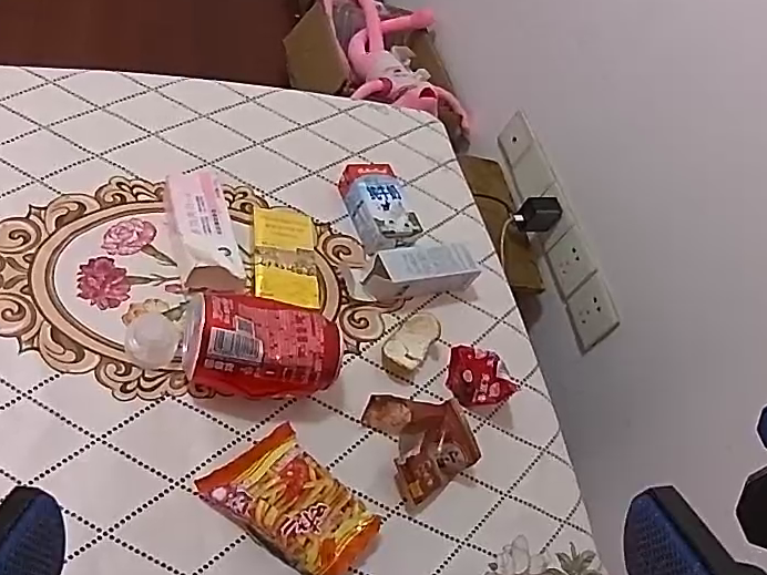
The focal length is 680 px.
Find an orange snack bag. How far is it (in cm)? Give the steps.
Pixel: (277, 489)
Endpoints: (241, 455), (347, 569)
Size in the image = √((347 − 241)² + (569 − 455)²) = 156 px
Real size ≈ 10.7 cm
Depth = focal length × real size / size in the image = 680 × 10.7 / 156 = 46.6 cm
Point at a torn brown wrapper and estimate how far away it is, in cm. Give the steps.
Pixel: (437, 443)
Endpoints: (404, 397), (446, 483)
Size in the image = √((446 − 404)² + (483 − 397)²) = 96 px
Real size ≈ 7.6 cm
Depth = focal length × real size / size in the image = 680 × 7.6 / 96 = 53.8 cm
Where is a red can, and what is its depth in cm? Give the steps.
Pixel: (239, 344)
Endpoints: (185, 336), (341, 362)
Size in the image = √((341 − 185)² + (362 − 336)²) = 158 px
Real size ≈ 11.2 cm
Depth = focal length × real size / size in the image = 680 × 11.2 / 158 = 48.2 cm
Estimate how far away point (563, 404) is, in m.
1.020
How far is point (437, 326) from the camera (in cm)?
56.8
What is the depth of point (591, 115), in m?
0.986
